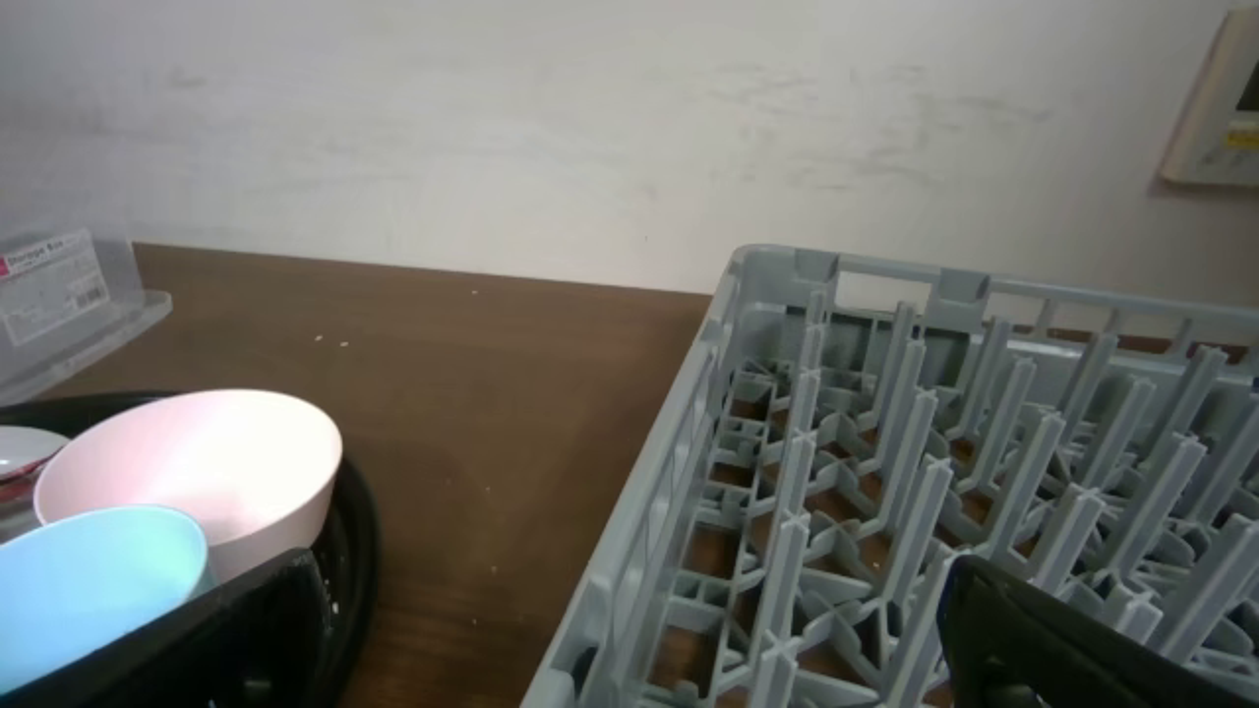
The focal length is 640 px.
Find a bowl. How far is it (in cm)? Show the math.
Pixel: (225, 455)
Opposite edges: (87, 433), (326, 511)
Apparent span = √((326 - 87)² + (511 - 433)²) = 251 px
Physical span ≈ 12.3 cm
Depth = focal length × physical span / apparent span = 640 × 12.3 / 251 = 31.4 cm
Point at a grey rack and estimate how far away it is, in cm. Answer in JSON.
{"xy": [880, 441], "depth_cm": 37.9}
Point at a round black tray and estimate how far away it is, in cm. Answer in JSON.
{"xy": [347, 543], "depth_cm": 30.0}
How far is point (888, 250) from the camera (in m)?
0.58
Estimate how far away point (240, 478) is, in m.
0.34
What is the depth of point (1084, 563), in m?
0.32
